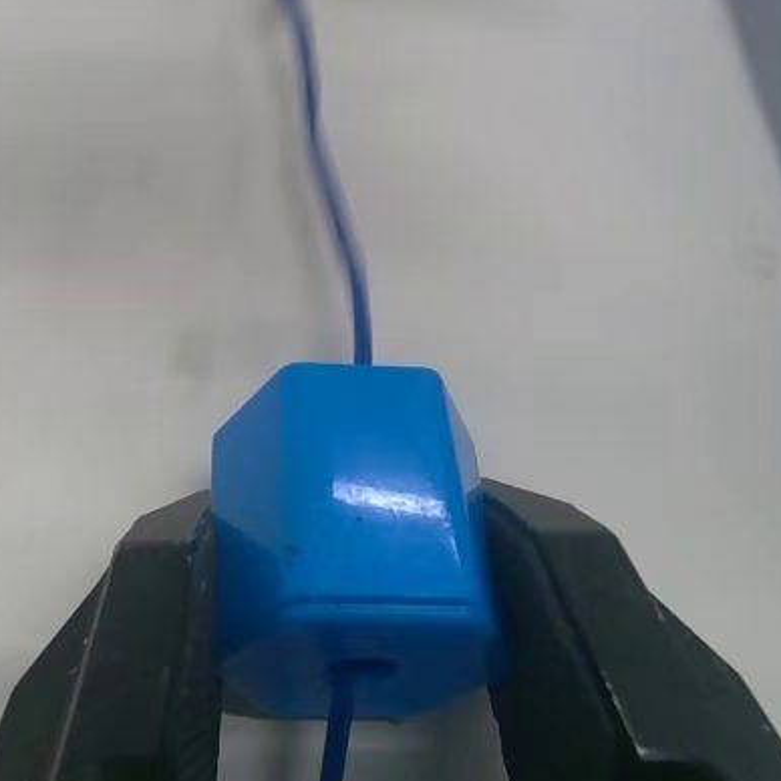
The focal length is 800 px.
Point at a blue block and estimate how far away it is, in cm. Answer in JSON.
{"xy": [353, 562], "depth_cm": 7.6}
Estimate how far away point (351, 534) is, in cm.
7.8
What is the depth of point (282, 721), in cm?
9.5
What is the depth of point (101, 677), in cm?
6.3
